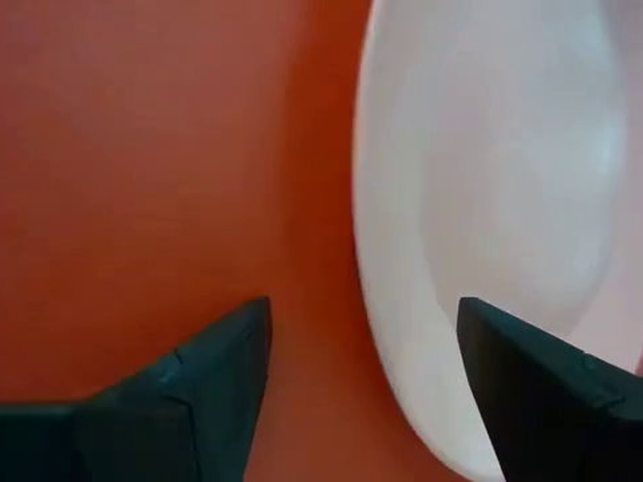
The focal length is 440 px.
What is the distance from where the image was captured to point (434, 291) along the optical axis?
150 mm

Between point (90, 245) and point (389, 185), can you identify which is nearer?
point (90, 245)

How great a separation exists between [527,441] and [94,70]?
0.358ft

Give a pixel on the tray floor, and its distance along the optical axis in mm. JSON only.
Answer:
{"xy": [101, 174], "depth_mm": 92}

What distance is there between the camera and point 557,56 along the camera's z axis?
180 millimetres

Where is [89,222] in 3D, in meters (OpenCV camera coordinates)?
(-0.049, -0.004, 0.091)

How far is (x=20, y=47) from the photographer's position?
82mm

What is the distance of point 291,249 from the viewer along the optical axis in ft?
0.394

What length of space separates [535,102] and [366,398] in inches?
5.29

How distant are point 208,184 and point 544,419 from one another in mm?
85

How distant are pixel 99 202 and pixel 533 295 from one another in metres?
0.172

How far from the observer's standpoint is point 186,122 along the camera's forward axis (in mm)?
101

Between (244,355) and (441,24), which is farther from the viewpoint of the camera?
(441,24)

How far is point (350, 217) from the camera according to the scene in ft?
0.429

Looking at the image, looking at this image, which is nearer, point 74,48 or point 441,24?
point 74,48

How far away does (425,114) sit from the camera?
0.139 metres

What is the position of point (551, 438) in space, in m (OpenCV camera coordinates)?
(0.037, 0.032, 0.068)

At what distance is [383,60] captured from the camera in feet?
0.394
